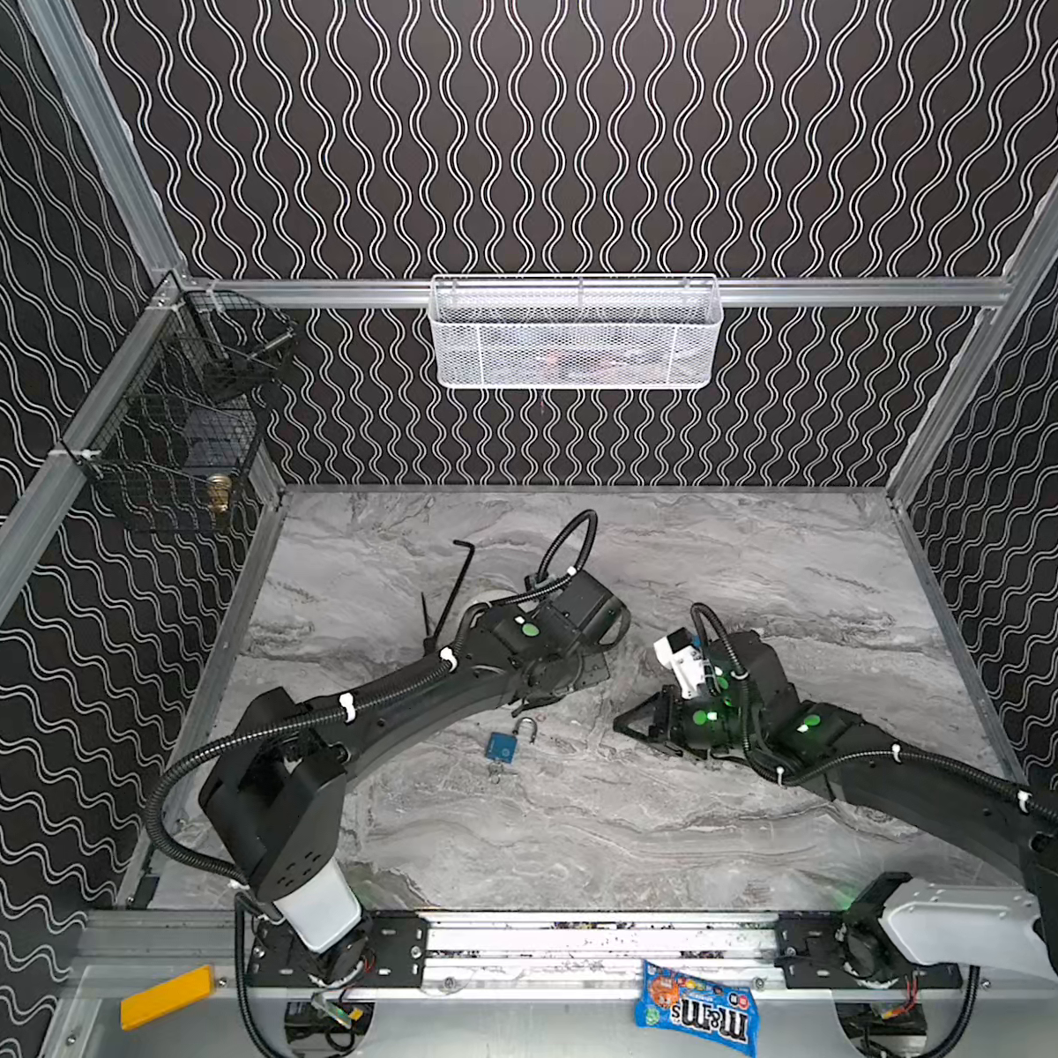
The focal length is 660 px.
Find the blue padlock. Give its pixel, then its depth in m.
(500, 746), 0.912 m
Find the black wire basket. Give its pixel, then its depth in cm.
(185, 434), 92.4 cm
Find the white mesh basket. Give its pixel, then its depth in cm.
(495, 340), 104.6 cm
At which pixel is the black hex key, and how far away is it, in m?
(461, 575), 1.095 m
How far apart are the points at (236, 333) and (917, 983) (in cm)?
124.4
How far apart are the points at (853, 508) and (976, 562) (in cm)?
23.1
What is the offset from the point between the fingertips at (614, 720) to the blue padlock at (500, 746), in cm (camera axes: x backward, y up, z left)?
-10.1, -6.0, 14.8
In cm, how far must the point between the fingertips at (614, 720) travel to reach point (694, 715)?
12.2
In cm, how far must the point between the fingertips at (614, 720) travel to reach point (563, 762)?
13.5
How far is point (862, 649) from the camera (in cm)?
101.2
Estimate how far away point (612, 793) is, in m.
0.875
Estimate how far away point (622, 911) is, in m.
0.793
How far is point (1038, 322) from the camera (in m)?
0.925
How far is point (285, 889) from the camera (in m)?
0.468
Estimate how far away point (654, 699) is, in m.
0.765
